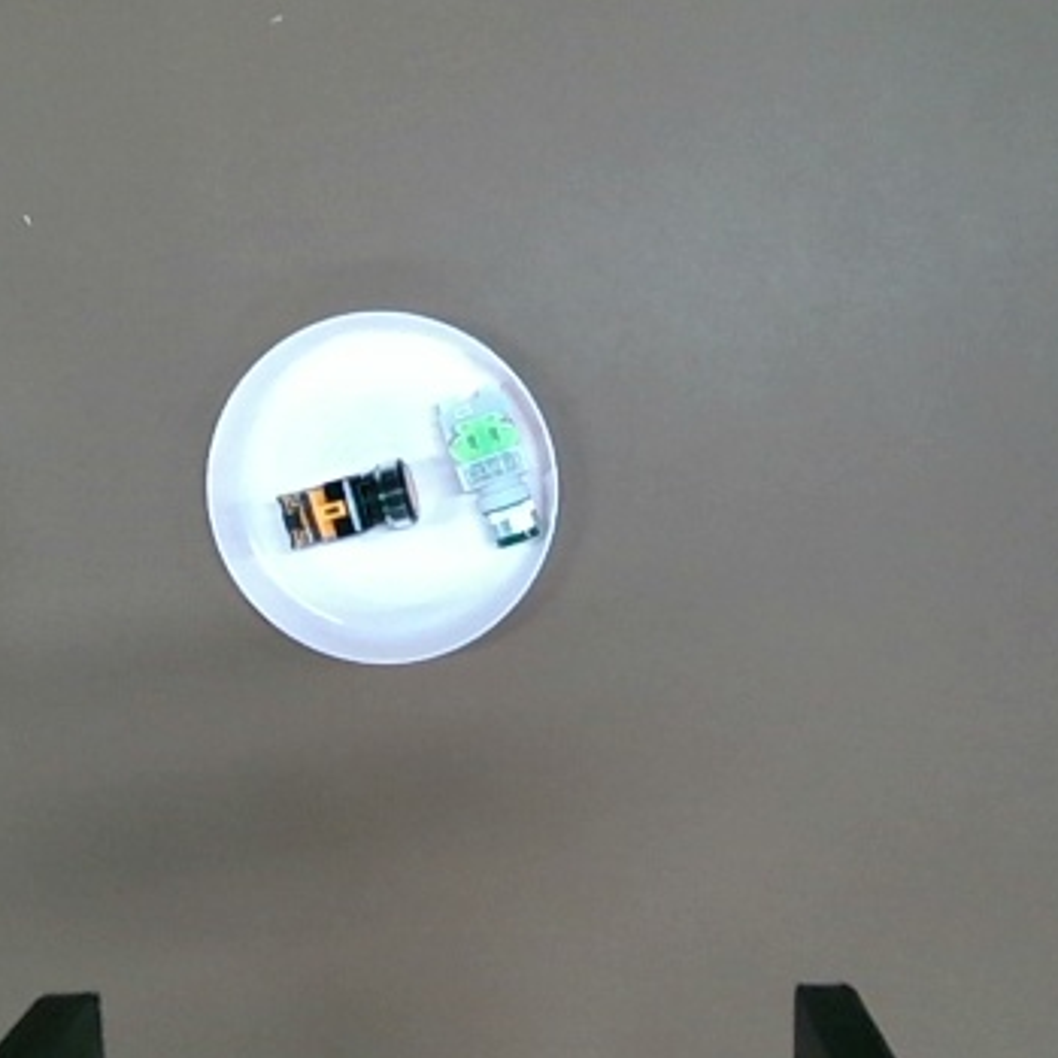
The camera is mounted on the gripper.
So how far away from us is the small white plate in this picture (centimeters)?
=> 62.0 centimetres
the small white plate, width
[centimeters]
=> 18.3 centimetres
